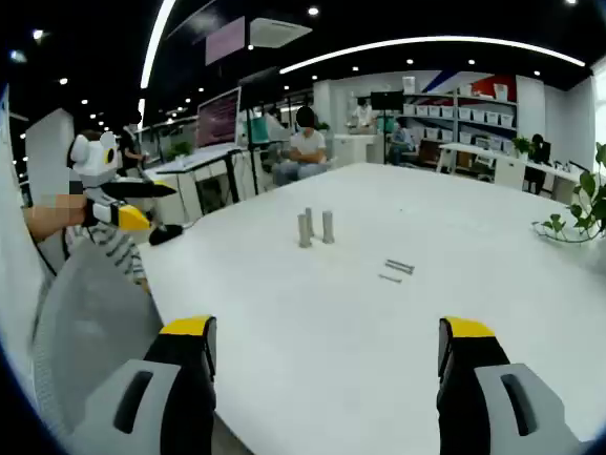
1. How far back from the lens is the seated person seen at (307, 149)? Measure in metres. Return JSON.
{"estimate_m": 2.27}
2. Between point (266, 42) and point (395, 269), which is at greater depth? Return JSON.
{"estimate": "point (266, 42)"}
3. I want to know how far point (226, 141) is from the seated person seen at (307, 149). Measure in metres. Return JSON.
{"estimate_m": 1.60}
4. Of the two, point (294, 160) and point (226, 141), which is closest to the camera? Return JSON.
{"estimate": "point (226, 141)"}
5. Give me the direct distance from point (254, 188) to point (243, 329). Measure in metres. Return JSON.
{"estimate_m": 1.99}
